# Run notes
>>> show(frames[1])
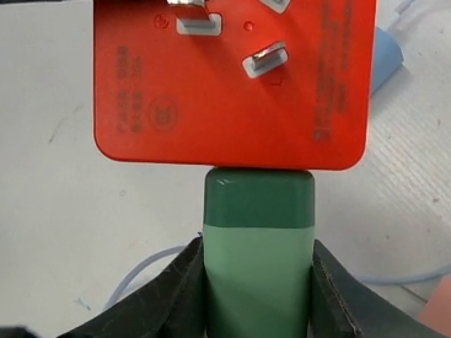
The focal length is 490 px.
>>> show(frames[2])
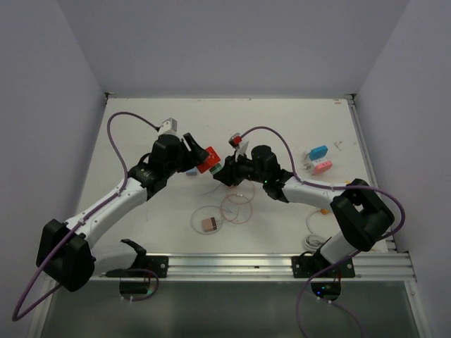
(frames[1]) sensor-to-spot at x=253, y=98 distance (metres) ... 0.102
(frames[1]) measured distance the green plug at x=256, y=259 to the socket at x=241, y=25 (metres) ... 0.053
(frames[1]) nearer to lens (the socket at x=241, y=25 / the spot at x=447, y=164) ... socket at x=241, y=25
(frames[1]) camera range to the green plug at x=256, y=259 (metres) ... 0.114
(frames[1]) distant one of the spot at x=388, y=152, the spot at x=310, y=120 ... spot at x=388, y=152
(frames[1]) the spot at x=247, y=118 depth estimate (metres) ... 0.102
